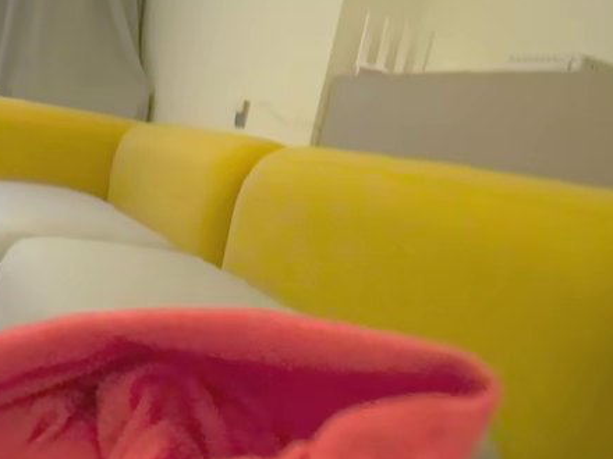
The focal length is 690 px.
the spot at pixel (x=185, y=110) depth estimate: 10 ft
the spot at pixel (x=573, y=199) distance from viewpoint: 3 ft
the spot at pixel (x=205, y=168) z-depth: 7 ft
